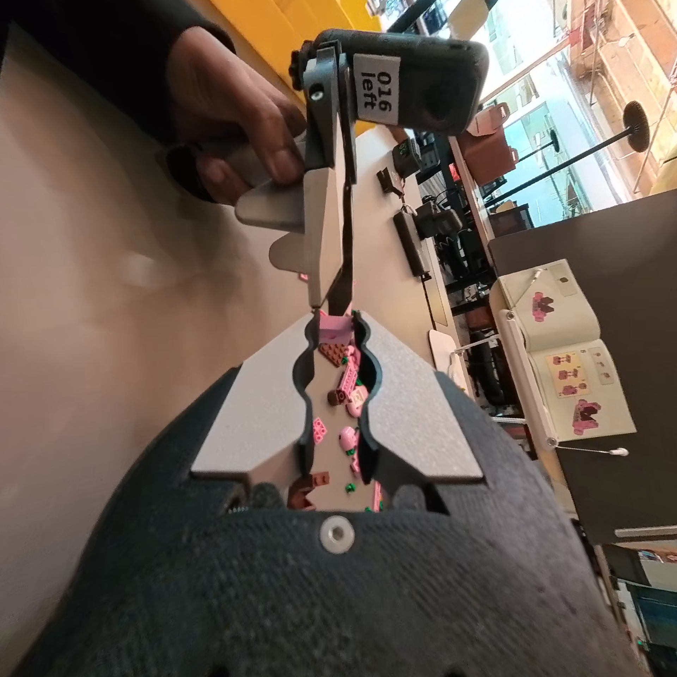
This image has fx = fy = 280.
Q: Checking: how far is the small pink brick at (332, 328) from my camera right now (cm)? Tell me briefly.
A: Depth: 14.4 cm.
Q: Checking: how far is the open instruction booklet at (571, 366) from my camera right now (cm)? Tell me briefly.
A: Depth: 41.7 cm.
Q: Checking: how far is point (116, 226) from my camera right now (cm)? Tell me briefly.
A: Depth: 16.7 cm.
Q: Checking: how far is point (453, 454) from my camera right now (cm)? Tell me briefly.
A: Depth: 6.8 cm.
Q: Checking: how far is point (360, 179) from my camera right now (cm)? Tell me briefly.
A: Depth: 49.4 cm.
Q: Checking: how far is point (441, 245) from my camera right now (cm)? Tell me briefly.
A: Depth: 190.8 cm.
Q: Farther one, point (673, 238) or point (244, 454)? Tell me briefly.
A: Farther: point (673, 238)
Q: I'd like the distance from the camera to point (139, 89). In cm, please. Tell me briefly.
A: 17.6 cm from the camera.
